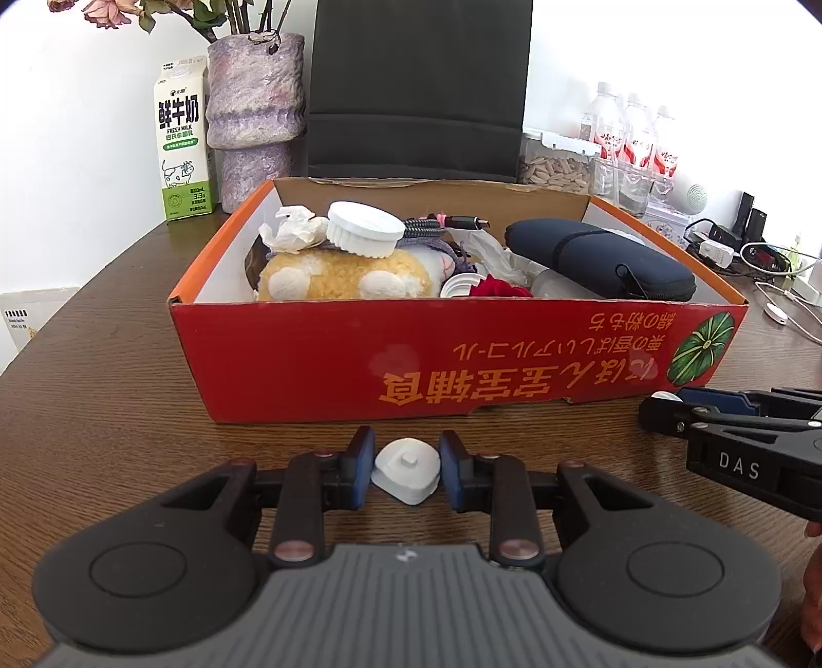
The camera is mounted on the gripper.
<question>Claim one: the fresh milk carton at (181, 89) is longer than the white plastic lid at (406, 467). Claim two: the fresh milk carton at (181, 89) is shorter than the white plastic lid. Which one can be rejected, claim one or claim two?</question>
<answer>claim two</answer>
<question>If told to leave out the wider object, which of the fresh milk carton at (181, 89) or the white plastic lid would you keep?</question>
<answer>the white plastic lid</answer>
<question>Sliding the camera sideways to get the fresh milk carton at (181, 89) out of the shot quickest, which way should it move, left or right?</question>
<answer>right</answer>
